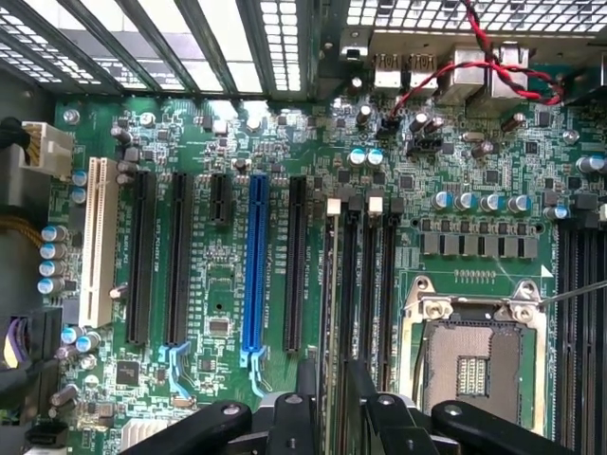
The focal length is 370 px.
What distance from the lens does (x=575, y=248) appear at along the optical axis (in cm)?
19.5

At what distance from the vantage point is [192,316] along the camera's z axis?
7.83 inches

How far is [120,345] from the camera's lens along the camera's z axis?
0.652 ft

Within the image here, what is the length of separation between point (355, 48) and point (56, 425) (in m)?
0.245

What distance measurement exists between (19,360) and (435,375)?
0.195 metres

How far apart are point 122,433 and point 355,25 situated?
0.227 metres

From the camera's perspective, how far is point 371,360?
195 millimetres

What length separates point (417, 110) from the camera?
20.1 cm

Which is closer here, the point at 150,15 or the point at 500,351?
the point at 150,15

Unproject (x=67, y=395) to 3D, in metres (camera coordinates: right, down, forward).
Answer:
(-0.122, 0.085, 0.192)

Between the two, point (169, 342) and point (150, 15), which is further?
point (169, 342)

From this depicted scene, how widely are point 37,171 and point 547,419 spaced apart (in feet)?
0.958

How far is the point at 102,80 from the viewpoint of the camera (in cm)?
18.7

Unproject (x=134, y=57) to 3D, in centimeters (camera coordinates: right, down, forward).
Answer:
(-7.5, -7.8, 16.5)

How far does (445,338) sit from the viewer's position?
195mm

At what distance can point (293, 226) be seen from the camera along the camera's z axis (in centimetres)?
19.5

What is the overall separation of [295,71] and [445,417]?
14.7 cm

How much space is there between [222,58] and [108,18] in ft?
0.147

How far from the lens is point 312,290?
0.198 m

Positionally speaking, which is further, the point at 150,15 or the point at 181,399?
the point at 181,399

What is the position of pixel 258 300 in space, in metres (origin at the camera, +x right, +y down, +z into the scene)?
(-0.023, 0.035, 0.191)
